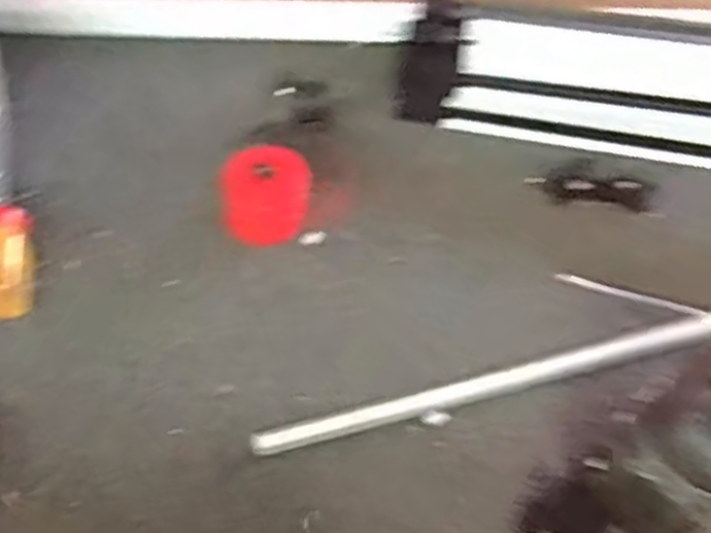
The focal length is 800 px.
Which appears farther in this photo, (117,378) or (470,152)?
(470,152)

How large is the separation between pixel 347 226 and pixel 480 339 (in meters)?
0.152

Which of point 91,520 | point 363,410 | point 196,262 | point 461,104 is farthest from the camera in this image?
point 461,104

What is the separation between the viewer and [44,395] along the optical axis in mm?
605

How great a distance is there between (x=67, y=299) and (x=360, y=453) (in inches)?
10.85

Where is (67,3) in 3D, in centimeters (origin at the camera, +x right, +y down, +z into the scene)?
(-28.6, -25.9, 78.5)

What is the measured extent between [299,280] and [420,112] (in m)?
0.222

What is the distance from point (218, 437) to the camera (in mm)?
592

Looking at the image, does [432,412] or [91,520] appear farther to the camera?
[432,412]

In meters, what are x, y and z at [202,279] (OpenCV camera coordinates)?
(-0.129, 0.011, 0.659)

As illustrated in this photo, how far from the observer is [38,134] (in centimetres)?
76.1

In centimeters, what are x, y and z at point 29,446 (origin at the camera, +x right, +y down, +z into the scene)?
(-24.9, 13.7, 57.8)

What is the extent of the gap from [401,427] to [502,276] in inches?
5.82

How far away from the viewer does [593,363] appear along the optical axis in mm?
636

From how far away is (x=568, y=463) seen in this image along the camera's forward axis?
0.599m

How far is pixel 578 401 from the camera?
621 millimetres

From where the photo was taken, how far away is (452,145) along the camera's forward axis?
2.493ft

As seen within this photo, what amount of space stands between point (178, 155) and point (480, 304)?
1.015ft

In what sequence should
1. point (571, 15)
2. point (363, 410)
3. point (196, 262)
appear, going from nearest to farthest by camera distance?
point (363, 410) → point (196, 262) → point (571, 15)

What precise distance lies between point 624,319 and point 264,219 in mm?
301

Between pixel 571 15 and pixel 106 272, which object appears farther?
pixel 571 15

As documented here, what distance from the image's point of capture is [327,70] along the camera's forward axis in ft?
2.640

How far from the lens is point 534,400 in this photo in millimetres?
621
